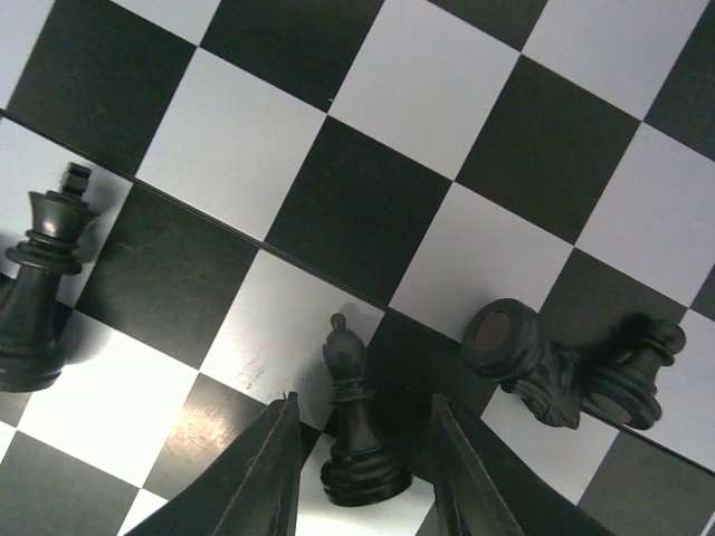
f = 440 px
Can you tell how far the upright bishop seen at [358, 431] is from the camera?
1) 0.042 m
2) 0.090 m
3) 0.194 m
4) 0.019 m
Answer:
2
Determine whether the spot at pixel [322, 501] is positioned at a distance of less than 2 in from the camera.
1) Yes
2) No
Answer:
2
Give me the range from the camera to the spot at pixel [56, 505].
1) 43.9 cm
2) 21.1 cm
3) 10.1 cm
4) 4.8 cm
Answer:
3
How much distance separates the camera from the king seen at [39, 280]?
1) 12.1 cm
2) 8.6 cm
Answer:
2
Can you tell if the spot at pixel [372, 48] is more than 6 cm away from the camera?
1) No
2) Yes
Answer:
2
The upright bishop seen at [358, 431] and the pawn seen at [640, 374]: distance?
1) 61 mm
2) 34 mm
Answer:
1
